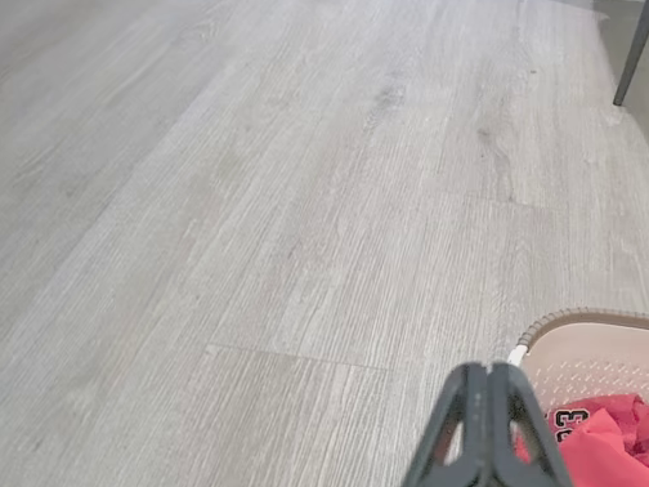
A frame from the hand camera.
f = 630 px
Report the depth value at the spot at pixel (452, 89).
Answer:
104.3 centimeters.
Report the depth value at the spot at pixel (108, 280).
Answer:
75.3 centimeters.
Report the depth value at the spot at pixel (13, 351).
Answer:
68.9 centimeters.
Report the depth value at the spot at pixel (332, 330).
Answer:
67.6 centimeters.
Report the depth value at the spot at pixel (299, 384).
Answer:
62.7 centimeters.
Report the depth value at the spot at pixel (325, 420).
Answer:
59.3 centimeters.
